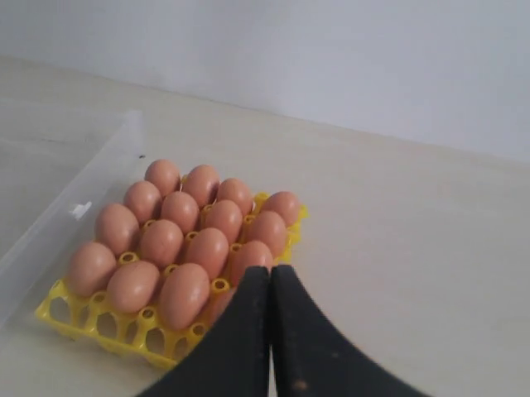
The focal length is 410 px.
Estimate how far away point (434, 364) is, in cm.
39.9
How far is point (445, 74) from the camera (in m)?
0.633
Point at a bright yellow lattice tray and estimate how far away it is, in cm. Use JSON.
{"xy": [133, 328], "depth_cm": 36.6}
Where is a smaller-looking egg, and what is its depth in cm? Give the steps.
Pixel: (224, 217)
Endpoints: (211, 208), (240, 229)
Apparent size = sqrt((240 - 211)^2 + (229 - 208)^2) = 36 px
Real size: about 3.9 cm
Depth = focal length * real size / apparent size = 410 * 3.9 / 36 = 44.4 cm
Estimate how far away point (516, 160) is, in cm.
69.3
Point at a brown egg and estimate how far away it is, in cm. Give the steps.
Pixel: (185, 293)
Endpoints: (164, 283), (201, 308)
Apparent size = sqrt((201 - 164)^2 + (308 - 283)^2) = 45 px
Real size: about 4.0 cm
Depth = focal length * real size / apparent size = 410 * 4.0 / 45 = 36.4 cm
